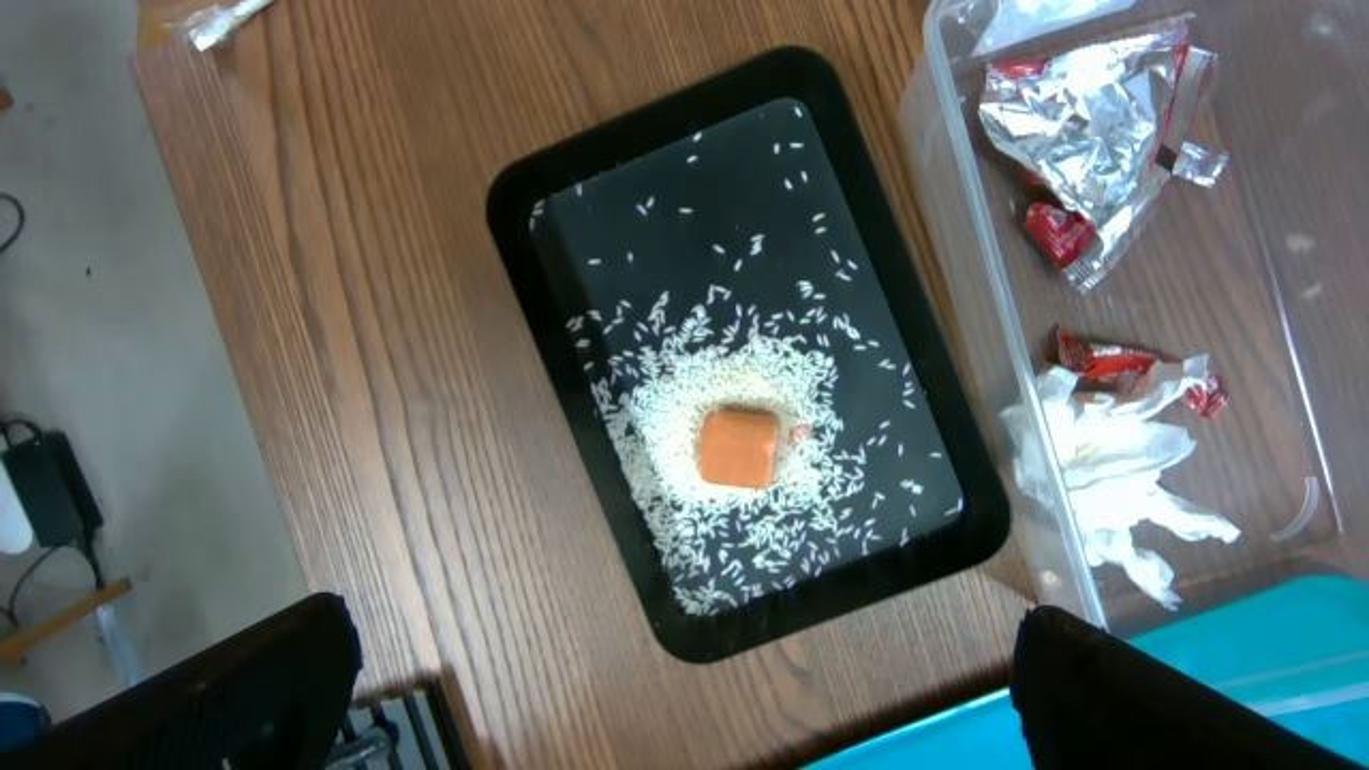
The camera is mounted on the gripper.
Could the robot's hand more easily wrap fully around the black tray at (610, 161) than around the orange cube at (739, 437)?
No
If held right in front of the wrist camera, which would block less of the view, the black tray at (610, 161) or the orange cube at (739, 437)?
The orange cube
